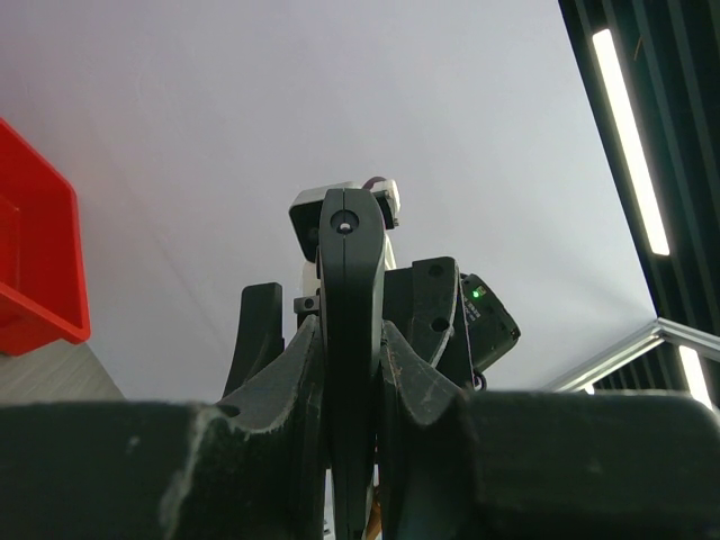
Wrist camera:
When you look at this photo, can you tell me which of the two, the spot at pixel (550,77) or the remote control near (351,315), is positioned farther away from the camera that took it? I'd go with the spot at pixel (550,77).
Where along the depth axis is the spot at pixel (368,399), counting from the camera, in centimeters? Approximately 10.2 centimeters.
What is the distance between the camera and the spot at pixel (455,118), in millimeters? 730 millimeters.
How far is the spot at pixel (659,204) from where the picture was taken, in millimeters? 2008 millimeters or so.
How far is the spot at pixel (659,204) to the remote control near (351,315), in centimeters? Estimated: 238.0 centimeters.
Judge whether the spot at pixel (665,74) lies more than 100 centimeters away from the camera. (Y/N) Y
